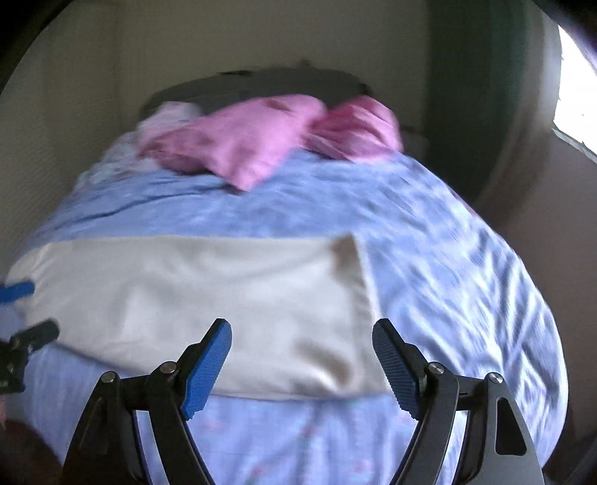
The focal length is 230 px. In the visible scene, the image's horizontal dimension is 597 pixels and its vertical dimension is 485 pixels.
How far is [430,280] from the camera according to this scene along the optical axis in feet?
1.014

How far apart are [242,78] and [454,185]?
5.890 ft

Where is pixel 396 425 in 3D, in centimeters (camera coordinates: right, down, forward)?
(9.6, 17.2, 17.3)

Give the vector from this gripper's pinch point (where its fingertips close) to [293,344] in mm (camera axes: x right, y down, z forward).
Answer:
(-11, 64, 119)

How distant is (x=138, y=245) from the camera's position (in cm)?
34.8

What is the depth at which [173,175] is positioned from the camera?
53.5 cm

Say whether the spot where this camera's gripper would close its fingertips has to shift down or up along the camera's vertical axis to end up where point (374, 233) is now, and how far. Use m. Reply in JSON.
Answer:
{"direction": "up", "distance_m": 0.075}

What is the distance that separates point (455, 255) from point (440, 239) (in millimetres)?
44

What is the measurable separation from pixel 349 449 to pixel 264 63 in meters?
2.172

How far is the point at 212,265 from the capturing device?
32.9cm

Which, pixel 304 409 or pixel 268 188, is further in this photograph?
pixel 268 188

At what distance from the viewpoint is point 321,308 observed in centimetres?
28.3

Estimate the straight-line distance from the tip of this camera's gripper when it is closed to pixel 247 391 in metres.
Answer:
0.143

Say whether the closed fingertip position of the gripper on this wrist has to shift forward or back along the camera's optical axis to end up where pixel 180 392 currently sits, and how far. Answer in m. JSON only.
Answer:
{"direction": "back", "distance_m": 0.069}

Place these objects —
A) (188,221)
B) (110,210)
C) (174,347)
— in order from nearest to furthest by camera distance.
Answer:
1. (174,347)
2. (188,221)
3. (110,210)

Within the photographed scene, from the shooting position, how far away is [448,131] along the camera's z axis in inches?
51.06

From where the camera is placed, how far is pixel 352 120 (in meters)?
0.583

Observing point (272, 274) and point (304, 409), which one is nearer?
point (304, 409)

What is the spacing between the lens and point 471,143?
109.0cm

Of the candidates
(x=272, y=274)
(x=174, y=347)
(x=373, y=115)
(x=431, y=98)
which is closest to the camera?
(x=174, y=347)

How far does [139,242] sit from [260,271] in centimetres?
25.4

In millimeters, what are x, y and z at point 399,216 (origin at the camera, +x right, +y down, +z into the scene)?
(193, -80, 427)

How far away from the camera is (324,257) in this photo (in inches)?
13.53

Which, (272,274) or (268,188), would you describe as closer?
(272,274)

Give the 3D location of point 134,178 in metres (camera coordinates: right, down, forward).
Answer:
(-0.525, -0.242, 0.545)

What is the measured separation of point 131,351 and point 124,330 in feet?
0.122

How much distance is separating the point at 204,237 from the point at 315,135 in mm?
496
